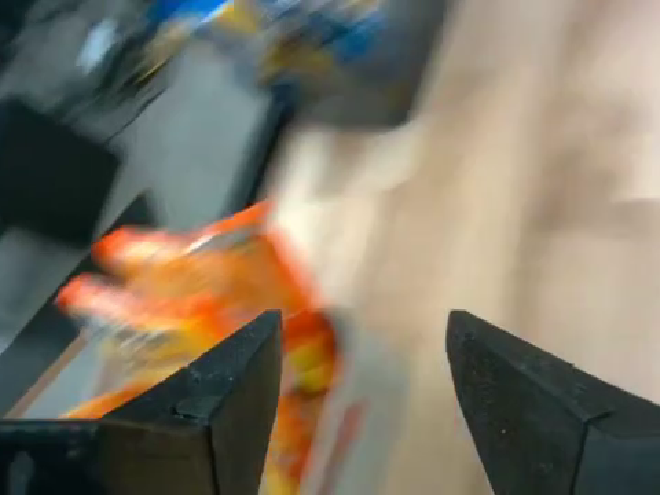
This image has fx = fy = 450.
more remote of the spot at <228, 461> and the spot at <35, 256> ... the spot at <35, 256>
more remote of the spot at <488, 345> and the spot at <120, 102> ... the spot at <120, 102>
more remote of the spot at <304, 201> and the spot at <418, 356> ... the spot at <304, 201>
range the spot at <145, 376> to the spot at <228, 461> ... 6.8 inches
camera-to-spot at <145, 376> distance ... 8.6 inches
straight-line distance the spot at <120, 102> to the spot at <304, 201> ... 109.4 inches
